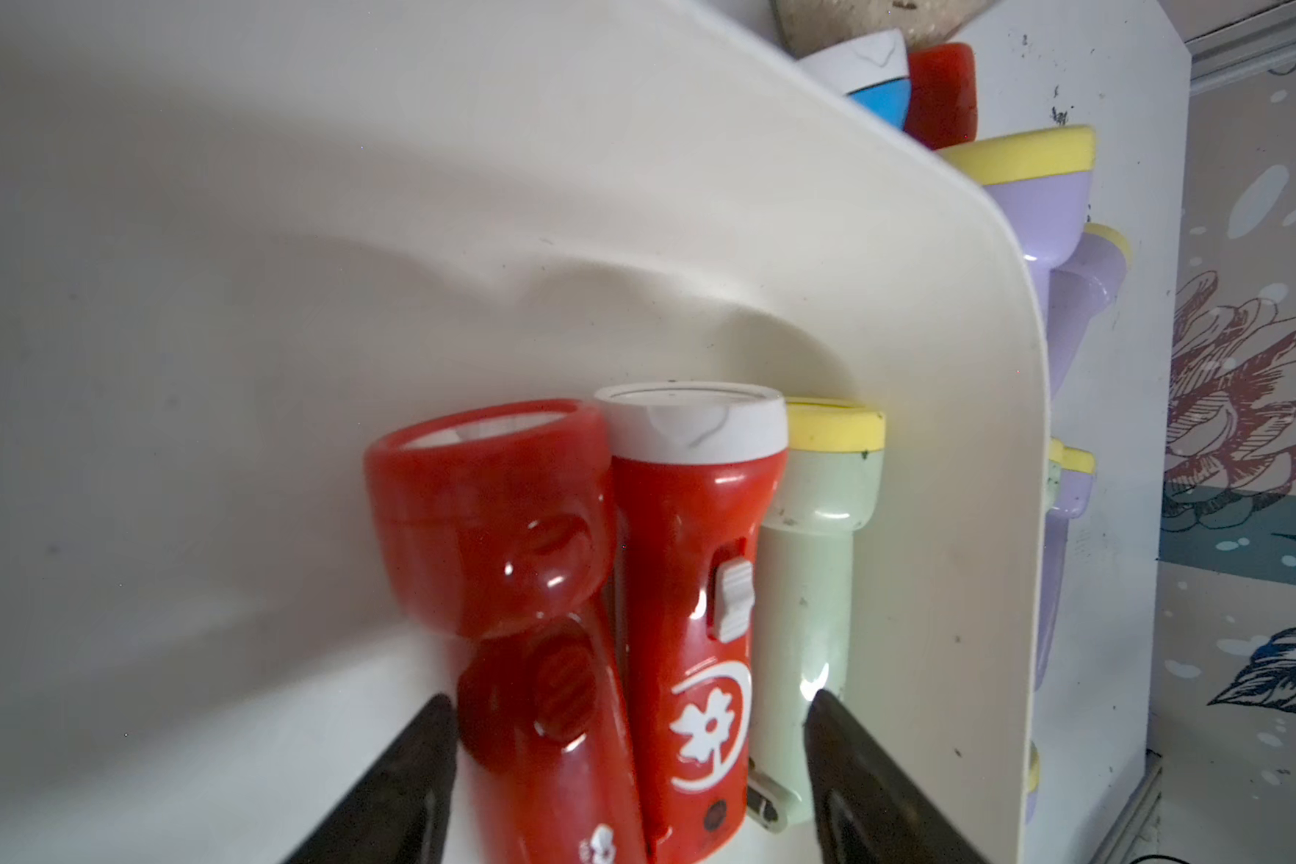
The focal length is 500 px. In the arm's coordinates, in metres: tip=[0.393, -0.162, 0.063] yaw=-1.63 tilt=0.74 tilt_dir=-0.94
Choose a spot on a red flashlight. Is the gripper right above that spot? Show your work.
Red flashlight: at (487, 485)
Spot straight below the gripper: (612, 697)
Gap right in the picture ≈ -0.028 m
Gap up in the picture ≈ 0.042 m
Picture right, in the arm's axes = (cos(yaw), sin(yaw)) = (cos(-1.63), sin(-1.63)) = (-0.059, -0.998)
Picture up, in the arm's axes = (-sin(yaw), cos(yaw)) = (0.998, -0.059)
Move = gap right · picture right + gap up · picture up = -0.028 · (-0.059, -0.998) + 0.042 · (0.998, -0.059) = (0.044, 0.025) m
Goal = tip + move = (0.393, -0.162) + (0.044, 0.025) = (0.437, -0.137) m
Length of the move = √(0.044² + 0.025²) = 0.051 m
Lined up (within 0.02 m)? 0.051 ≥ 0.02, so no
